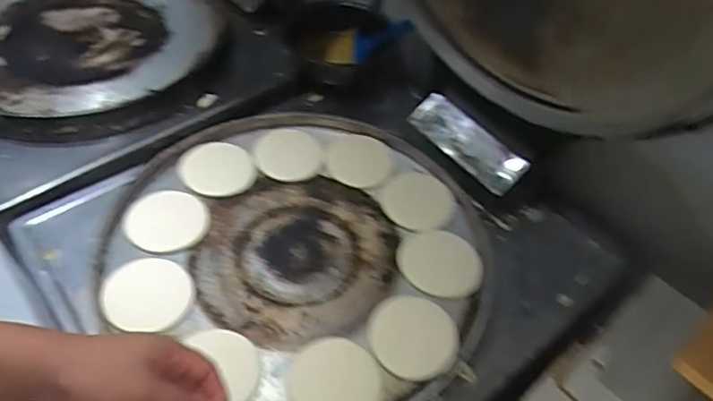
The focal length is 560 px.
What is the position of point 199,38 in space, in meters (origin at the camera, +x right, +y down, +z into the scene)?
(-0.292, -0.300, 1.037)

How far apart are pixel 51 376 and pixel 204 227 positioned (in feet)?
1.213

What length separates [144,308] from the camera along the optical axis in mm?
689

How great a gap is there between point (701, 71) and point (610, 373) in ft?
1.234

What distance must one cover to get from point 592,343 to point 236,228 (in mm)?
501

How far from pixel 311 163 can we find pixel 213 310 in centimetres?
26.7

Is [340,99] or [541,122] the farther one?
[340,99]

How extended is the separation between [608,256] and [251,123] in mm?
583

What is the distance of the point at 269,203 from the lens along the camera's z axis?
2.679ft

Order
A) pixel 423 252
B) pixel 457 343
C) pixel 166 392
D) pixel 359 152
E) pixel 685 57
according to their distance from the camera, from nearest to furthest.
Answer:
pixel 166 392 < pixel 685 57 < pixel 457 343 < pixel 423 252 < pixel 359 152

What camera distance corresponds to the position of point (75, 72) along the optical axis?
0.969 metres

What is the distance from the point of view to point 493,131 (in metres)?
0.865

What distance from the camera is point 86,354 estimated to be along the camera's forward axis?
430 mm

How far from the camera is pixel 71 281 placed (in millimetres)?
748

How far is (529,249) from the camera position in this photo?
2.773ft

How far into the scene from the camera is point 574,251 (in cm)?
83.8

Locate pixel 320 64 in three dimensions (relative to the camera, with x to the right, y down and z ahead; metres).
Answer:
(-0.062, -0.231, 0.951)

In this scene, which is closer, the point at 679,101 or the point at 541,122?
the point at 679,101

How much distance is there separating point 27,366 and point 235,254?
1.196ft

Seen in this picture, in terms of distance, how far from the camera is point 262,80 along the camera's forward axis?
1004mm

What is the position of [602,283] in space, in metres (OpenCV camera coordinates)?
(0.364, 0.123, 0.828)

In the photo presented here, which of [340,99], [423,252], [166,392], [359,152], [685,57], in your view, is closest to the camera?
[166,392]

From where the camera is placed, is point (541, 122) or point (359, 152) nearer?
point (541, 122)
